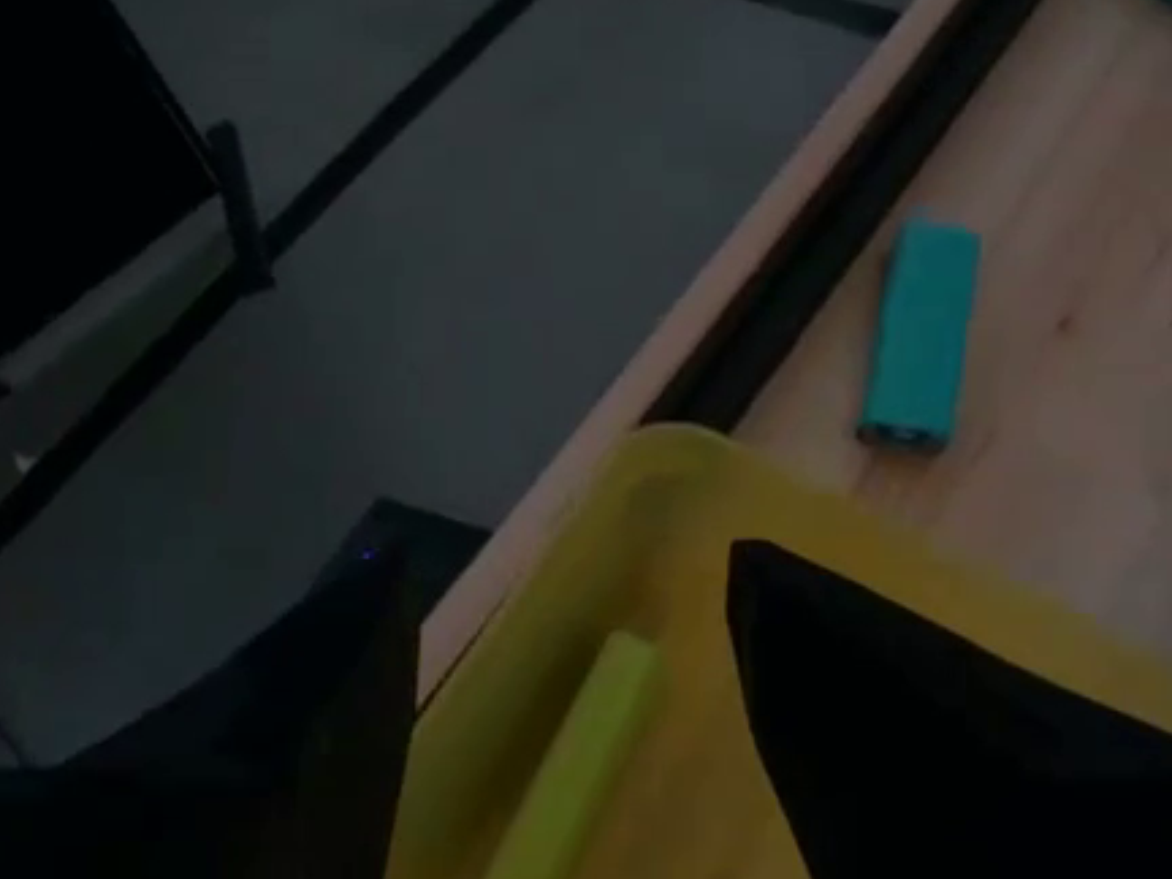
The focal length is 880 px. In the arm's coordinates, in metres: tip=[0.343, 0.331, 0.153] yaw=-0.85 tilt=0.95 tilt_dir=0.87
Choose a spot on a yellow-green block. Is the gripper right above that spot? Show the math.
Yellow-green block: pixel (576, 755)
Going straight down, the gripper lands at: (647, 793)
Offset right in the picture ≈ -0.016 m
Offset up in the picture ≈ 0.006 m
Picture right, in the arm's axes = (cos(yaw), sin(yaw)) = (cos(-0.85), sin(-0.85)) = (0.660, -0.751)
Picture up, in the arm's axes = (-sin(yaw), cos(yaw)) = (0.751, 0.660)
Move = offset right × picture right + offset up × picture up = -0.016 × (0.660, -0.751) + 0.006 × (0.751, 0.660) = (-0.006, 0.016) m
Goal = tip + move = (0.343, 0.331) + (-0.006, 0.016) = (0.337, 0.347) m
Length of the move = √((-0.006)² + 0.016²) = 0.017 m
Lined up (within 0.02 m)? 0.017 < 0.02, so yes
